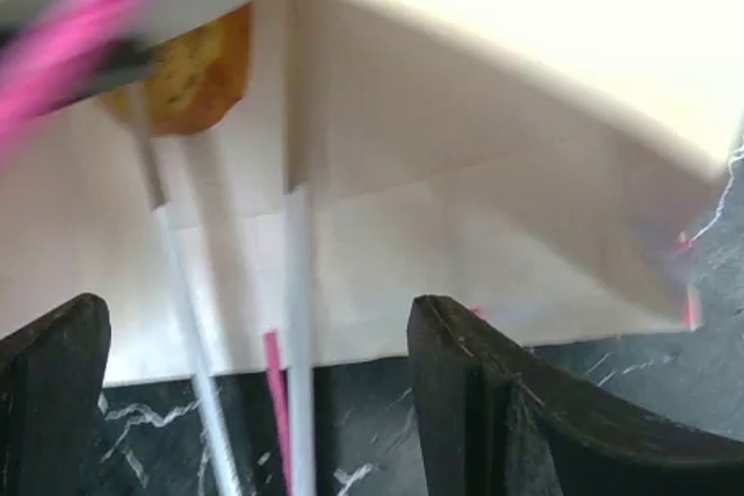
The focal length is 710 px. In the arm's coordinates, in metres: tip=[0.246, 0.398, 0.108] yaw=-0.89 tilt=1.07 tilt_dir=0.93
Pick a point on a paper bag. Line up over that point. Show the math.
Paper bag: pixel (465, 148)
Where the gripper would land: (375, 315)
Error right in the picture ≈ 0.031 m
Error up in the picture ≈ 0.052 m
Picture right, in the arm's axes = (cos(yaw), sin(yaw)) = (cos(-0.89), sin(-0.89)) = (0.629, -0.777)
Picture up, in the arm's axes = (-sin(yaw), cos(yaw)) = (0.777, 0.629)
Move = error right × picture right + error up × picture up = 0.031 × (0.629, -0.777) + 0.052 × (0.777, 0.629) = (0.060, 0.009) m
New position = tip + move = (0.246, 0.398) + (0.060, 0.009) = (0.306, 0.407) m
Distance to move = √(0.060² + 0.009²) = 0.061 m
Lined up already (within 0.02 m)? 0.061 ≥ 0.02, so no
